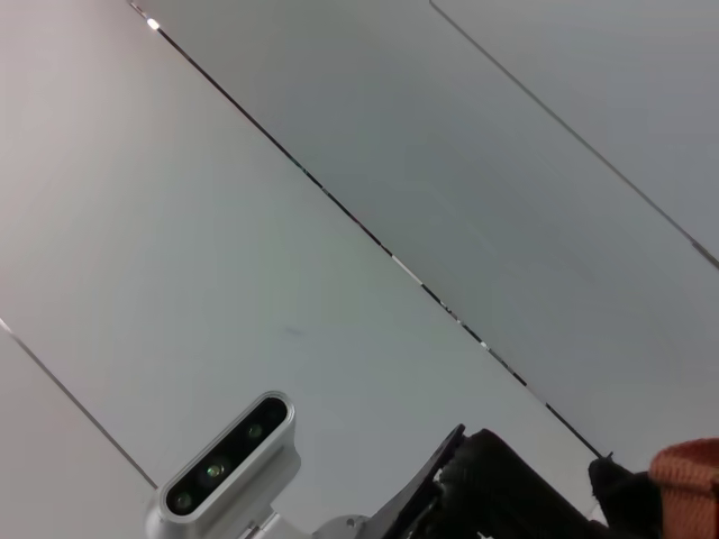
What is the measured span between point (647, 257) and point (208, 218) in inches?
22.72

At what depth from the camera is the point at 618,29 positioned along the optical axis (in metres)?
0.50

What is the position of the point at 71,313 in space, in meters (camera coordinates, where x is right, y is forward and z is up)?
(-0.378, 0.877, -0.055)

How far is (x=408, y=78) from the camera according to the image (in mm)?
709

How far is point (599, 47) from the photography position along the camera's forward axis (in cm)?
51.9

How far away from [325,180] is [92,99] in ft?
1.13

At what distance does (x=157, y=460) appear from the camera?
840mm

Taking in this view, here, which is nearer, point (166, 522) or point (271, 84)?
point (166, 522)

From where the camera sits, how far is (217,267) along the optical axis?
0.92 metres

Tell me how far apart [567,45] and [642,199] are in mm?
142

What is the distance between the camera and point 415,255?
0.93 meters

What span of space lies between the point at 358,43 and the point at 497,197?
0.22 meters

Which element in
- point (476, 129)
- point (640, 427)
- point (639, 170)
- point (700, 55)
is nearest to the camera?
point (700, 55)

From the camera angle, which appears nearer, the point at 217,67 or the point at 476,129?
the point at 476,129

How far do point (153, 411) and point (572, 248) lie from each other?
0.54m

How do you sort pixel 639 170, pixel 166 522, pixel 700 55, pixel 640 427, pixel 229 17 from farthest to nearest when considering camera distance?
pixel 229 17
pixel 640 427
pixel 639 170
pixel 700 55
pixel 166 522

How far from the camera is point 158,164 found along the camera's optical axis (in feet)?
3.13

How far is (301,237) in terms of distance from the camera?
3.134 ft

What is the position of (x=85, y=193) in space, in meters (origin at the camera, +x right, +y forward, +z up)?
(-0.380, 0.926, 0.105)

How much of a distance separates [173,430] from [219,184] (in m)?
0.34

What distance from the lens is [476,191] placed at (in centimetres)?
74.1

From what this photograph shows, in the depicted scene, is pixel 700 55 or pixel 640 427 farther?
pixel 640 427

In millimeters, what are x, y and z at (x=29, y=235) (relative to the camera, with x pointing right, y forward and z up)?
(-441, 898, 47)
